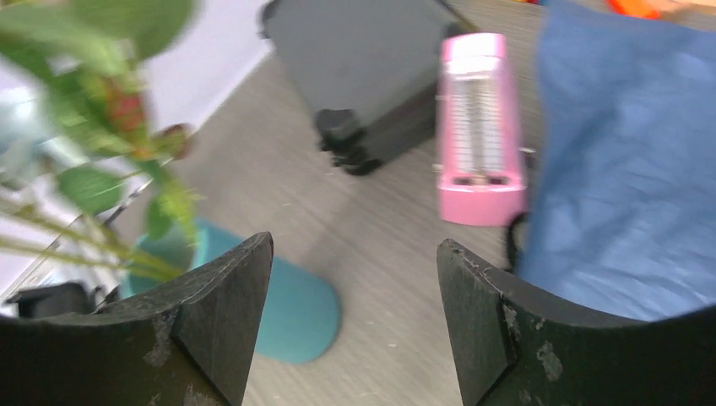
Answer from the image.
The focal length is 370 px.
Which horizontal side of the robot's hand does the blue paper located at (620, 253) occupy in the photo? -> right
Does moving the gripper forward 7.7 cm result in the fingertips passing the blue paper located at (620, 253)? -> No.
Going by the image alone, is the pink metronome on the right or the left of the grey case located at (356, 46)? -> right
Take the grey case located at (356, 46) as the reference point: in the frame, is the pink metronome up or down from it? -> down
